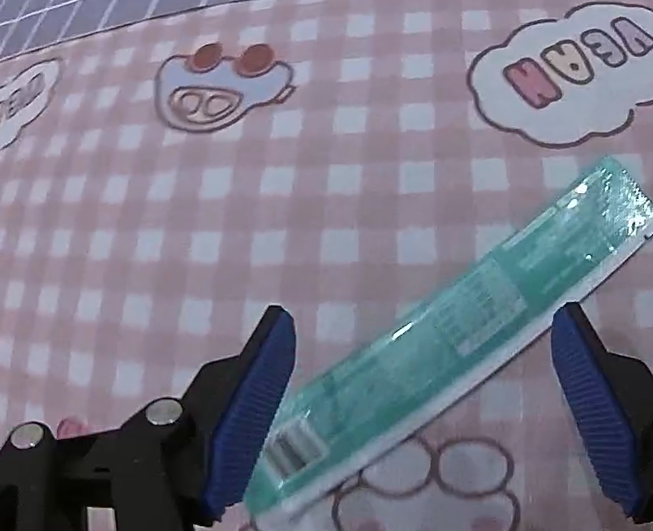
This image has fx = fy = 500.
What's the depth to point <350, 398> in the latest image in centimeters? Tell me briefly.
About 13.9 centimeters.
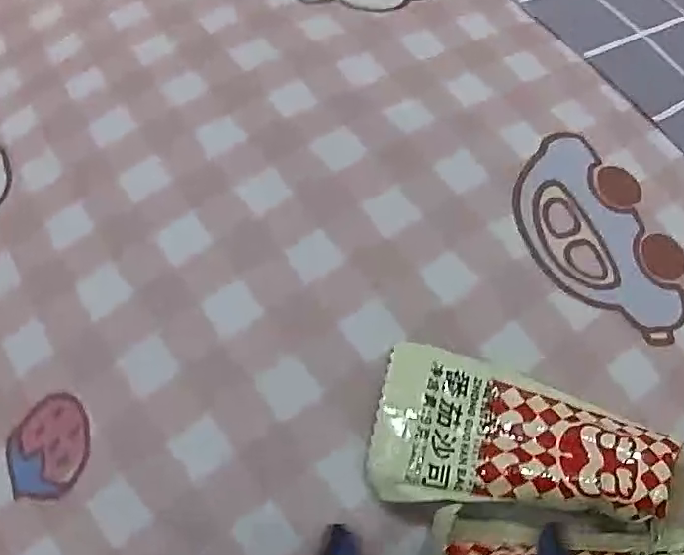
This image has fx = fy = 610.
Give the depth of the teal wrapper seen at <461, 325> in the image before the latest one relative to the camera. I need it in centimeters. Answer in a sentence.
The depth is 14.0 centimeters.
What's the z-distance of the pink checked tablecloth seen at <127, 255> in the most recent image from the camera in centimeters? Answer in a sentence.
The pink checked tablecloth seen at <127, 255> in the most recent image sits about 15.3 centimeters away.
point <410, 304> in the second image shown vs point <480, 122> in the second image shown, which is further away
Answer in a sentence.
The farther one is point <480, 122> in the second image shown.
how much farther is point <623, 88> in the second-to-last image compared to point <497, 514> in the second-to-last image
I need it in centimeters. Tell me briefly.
Just about 3.1 centimeters.
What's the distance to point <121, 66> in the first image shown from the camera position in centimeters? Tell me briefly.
Approximately 22.1 centimeters.
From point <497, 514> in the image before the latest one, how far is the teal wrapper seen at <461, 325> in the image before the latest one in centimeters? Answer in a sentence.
My estimate is 5.7 centimeters.
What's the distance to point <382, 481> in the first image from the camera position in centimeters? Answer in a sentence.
I'd estimate 13.5 centimeters.
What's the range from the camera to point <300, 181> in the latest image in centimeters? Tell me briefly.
Looks like 16.5 centimeters.
